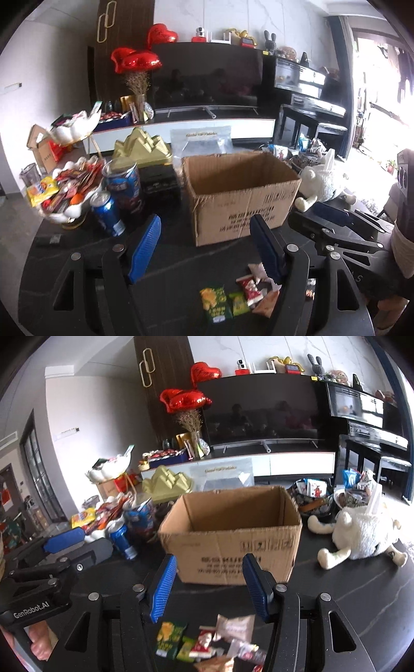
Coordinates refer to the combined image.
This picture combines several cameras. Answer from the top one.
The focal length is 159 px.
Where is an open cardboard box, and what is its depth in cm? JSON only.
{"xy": [240, 191], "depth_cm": 26.3}
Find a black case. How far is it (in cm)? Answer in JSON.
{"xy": [160, 181], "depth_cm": 42.1}
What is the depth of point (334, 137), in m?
1.666
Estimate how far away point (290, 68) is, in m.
1.295
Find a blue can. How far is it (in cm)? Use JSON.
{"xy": [106, 212], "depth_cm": 29.2}
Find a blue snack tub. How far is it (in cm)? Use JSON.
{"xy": [124, 186], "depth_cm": 34.9}
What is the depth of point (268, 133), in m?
1.555
